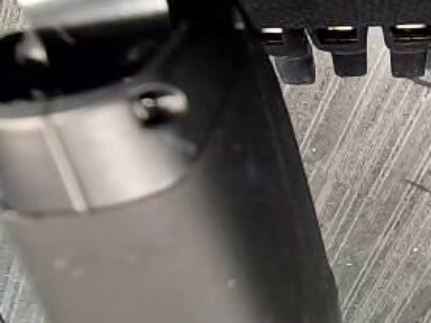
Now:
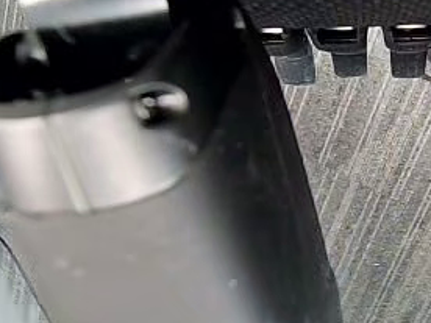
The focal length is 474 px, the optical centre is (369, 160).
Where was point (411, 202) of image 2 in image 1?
[388, 202]
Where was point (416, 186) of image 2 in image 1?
[393, 186]
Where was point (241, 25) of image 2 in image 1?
on the gripper
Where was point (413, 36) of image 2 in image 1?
on the gripper
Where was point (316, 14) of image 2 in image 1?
on the gripper
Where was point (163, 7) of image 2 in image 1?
on the gripper
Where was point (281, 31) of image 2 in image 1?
on the gripper
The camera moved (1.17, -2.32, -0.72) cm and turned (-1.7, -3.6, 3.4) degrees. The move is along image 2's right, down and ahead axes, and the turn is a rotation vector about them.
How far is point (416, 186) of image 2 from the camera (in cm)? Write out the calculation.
Same point in image 1: (393, 186)
Lens distortion: small
With the camera's turn undone = (393, 186) rotated by (1.7, 3.6, -3.4) degrees = (424, 170)
Disparity in y = 170 - 186 = -16 px
Pixels from centre = 170 - 160 = 10 px
Depth = (focal length * move down - pixels from centre * move ahead) / disparity = (474 * (-2.32) - 10 * (-0.72)) / (-16) = (-1099.68 - (-7.2)) / (-16) = -1092.48 / (-16) = 68.3 cm
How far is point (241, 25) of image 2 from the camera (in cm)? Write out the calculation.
Same point in image 1: it moves with the camera, so can't triangulate
Depth by eye ≈ 6.4 cm
